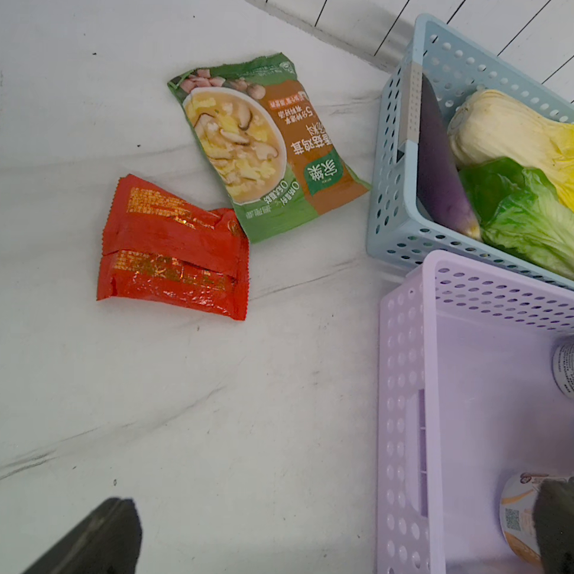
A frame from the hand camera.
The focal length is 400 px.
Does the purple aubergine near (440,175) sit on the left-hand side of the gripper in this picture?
No.
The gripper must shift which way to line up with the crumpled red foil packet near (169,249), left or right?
Left.
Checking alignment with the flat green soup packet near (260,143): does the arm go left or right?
Left.
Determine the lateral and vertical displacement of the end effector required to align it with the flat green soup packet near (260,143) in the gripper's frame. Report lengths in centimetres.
4 centimetres left and 4 centimetres up.
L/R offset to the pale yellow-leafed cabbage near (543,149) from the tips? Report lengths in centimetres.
23 centimetres right.
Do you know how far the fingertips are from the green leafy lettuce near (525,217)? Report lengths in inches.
12 inches.
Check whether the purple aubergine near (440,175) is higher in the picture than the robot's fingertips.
Yes.
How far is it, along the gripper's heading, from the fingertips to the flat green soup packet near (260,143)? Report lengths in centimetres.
29 centimetres.
